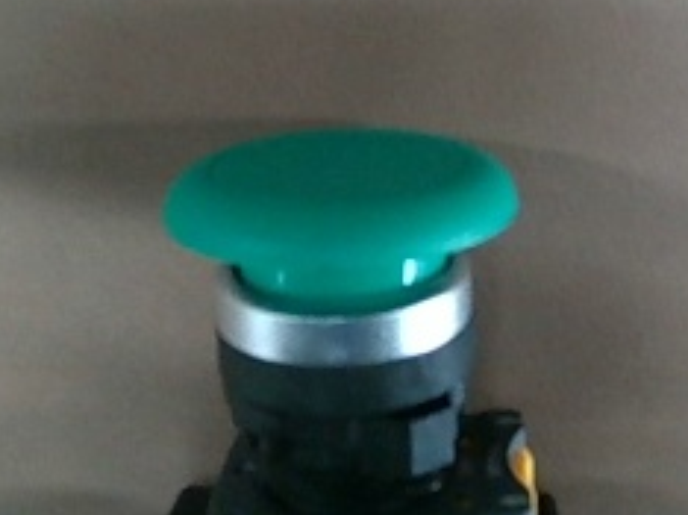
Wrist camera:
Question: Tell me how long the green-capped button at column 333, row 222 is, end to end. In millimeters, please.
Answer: 37 millimeters

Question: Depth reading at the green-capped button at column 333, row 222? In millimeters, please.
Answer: 116 millimeters

